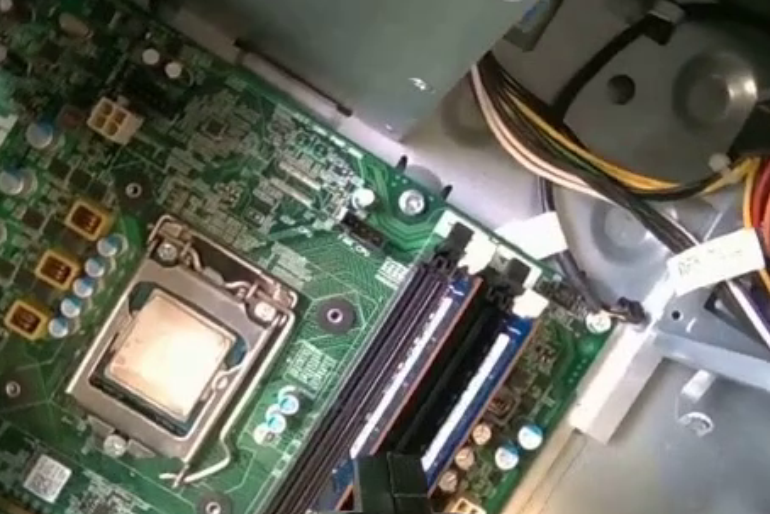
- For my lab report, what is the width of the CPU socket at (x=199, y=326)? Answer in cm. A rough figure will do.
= 5
